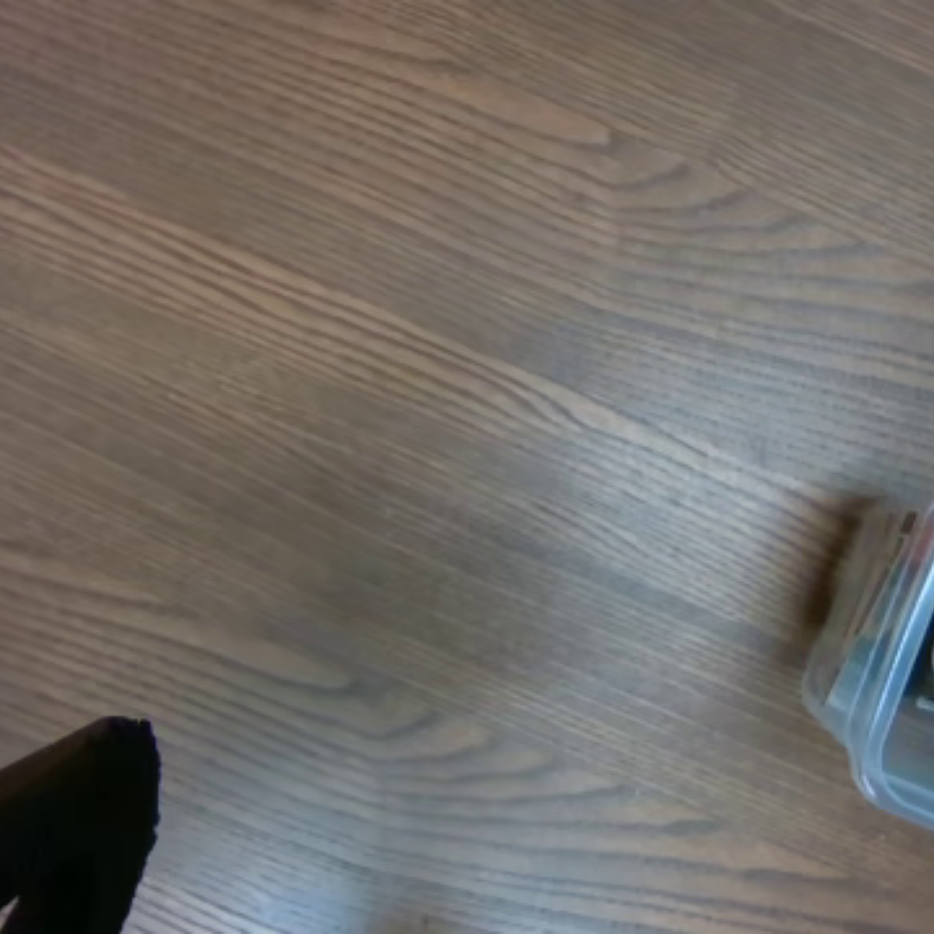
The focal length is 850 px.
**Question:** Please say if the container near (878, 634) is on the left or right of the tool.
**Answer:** Right.

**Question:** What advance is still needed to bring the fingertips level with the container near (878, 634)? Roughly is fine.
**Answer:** 0.19 m.

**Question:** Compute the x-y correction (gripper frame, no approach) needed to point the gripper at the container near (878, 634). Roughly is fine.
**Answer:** Right 0.12 m, then down 0.12 m.

